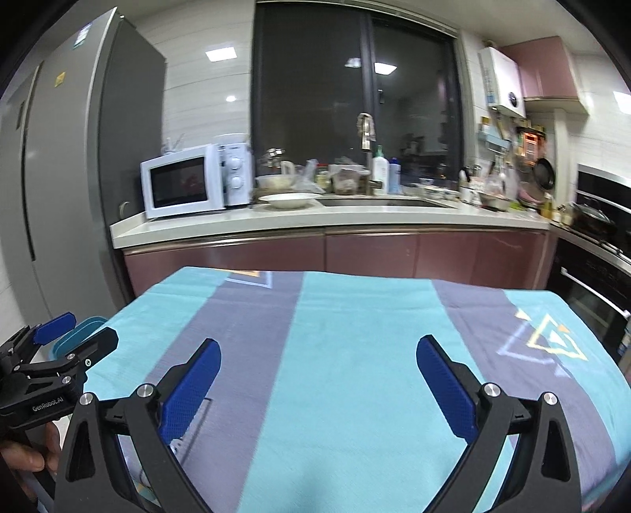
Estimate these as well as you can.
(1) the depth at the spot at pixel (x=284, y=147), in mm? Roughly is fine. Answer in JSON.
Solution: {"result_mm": 1228}
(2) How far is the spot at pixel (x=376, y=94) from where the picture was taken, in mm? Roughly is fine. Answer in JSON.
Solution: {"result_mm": 1178}
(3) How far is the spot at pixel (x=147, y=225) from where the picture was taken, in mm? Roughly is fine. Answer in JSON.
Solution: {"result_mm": 733}
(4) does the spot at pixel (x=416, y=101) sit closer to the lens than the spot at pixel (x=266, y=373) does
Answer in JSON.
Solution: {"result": false}
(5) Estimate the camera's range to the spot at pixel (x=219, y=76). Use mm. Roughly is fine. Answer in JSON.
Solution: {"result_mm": 899}
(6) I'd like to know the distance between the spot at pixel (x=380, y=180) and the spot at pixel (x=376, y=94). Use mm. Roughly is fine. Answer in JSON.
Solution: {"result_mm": 632}
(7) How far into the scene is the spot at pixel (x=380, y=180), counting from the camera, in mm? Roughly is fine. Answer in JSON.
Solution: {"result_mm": 1183}
